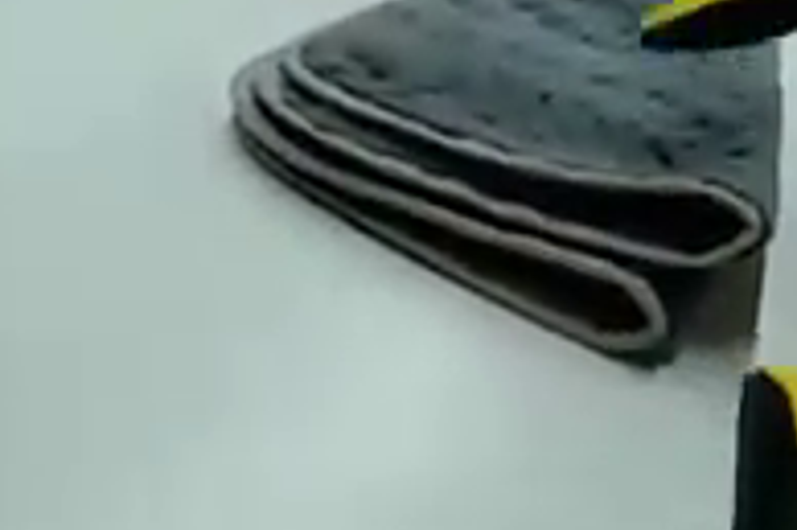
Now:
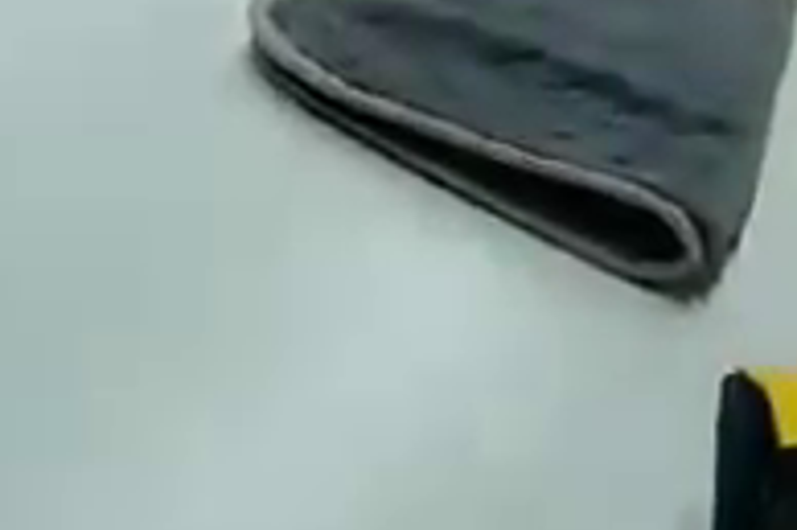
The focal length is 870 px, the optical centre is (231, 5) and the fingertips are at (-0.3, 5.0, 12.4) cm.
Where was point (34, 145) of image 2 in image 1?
[23, 210]
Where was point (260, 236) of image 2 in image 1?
[243, 306]
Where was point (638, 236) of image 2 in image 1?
[605, 309]
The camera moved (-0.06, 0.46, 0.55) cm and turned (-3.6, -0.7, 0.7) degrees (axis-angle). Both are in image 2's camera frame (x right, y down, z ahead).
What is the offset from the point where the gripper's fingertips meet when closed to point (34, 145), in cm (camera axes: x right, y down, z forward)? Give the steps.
Match in image 1: (23, 210)
Lens distortion: too large to triangulate
Depth ≈ 21.2 cm
Right of the camera = (x - centre x) * depth / focal length = (34 - 231) * 21.2 / 870 = -4.8 cm
Down from the camera = (y - centre y) * depth / focal length = (145 - 5) * 21.2 / 870 = 3.4 cm
From the fingertips = (right, down, depth) - fingertips = (-4.8, 3.4, 21.2) - (-0.3, 5.0, 12.4) = (-4.5, -1.6, 8.8) cm
If I closed now, would that point be between the fingertips? no
